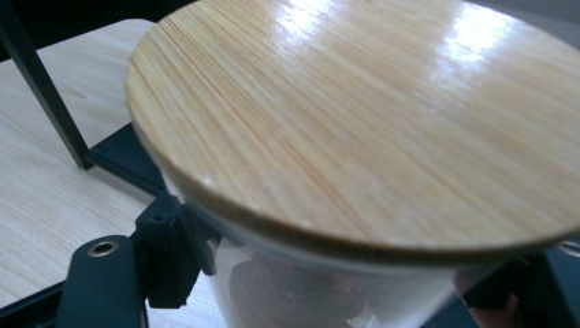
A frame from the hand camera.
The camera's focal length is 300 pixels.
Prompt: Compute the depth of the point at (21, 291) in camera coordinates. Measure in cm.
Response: 17.0

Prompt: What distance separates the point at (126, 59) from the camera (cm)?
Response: 36.9

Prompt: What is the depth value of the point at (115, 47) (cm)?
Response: 38.8

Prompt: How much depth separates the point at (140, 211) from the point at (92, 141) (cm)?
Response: 4.5

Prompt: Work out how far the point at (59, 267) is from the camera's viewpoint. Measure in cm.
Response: 18.1

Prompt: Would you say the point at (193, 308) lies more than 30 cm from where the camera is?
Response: no

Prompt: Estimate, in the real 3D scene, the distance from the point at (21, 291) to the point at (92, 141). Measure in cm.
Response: 13.2

